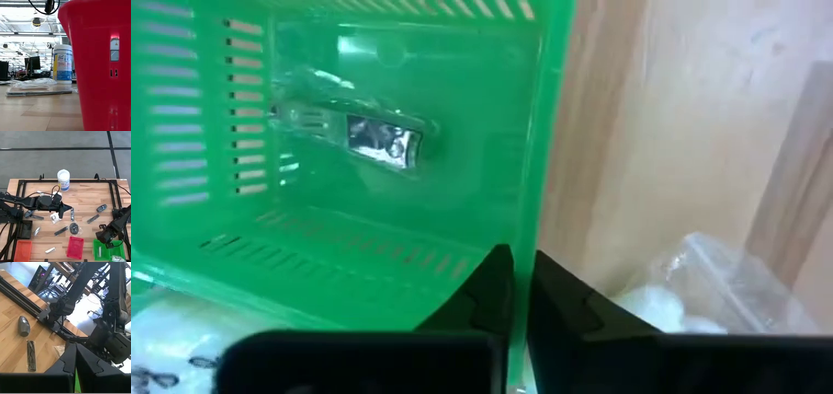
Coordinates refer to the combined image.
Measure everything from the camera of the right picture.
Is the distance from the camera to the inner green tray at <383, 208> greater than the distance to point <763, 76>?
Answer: Yes.
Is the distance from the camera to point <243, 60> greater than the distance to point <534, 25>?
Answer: Yes.
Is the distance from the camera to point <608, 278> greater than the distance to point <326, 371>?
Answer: Yes.
